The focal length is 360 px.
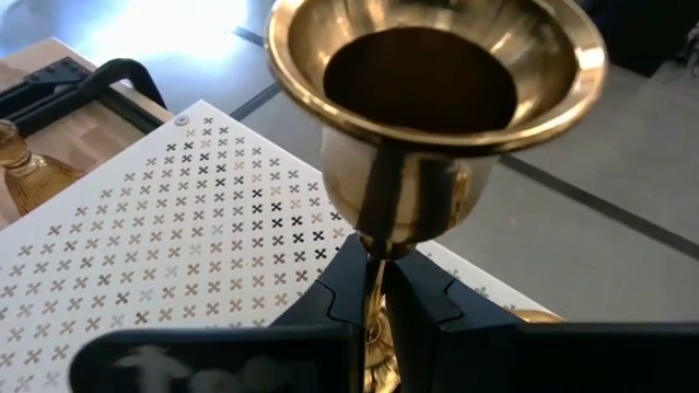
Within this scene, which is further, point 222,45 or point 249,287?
point 222,45

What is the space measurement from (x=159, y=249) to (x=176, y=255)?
0.037 ft

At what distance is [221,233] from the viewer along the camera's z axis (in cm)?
20.2

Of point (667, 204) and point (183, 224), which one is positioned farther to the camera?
point (667, 204)

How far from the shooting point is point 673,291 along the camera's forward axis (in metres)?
1.217

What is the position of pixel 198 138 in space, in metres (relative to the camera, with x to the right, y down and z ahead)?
(-0.103, -0.040, 0.243)

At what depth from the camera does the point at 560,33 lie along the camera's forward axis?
0.072 meters

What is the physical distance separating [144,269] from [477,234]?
1292mm

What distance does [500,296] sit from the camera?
17.8cm

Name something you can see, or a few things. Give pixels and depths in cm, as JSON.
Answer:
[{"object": "cup", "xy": [438, 97], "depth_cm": 9.1}]

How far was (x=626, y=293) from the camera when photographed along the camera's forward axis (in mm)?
1208

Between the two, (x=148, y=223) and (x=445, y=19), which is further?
(x=148, y=223)

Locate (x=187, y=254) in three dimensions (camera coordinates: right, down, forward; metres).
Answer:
(-0.088, 0.032, 0.194)

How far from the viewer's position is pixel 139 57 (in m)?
2.022

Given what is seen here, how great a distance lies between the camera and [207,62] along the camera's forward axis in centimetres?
199.9

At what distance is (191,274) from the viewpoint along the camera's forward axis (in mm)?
187

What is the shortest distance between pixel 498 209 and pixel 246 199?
1.354 meters
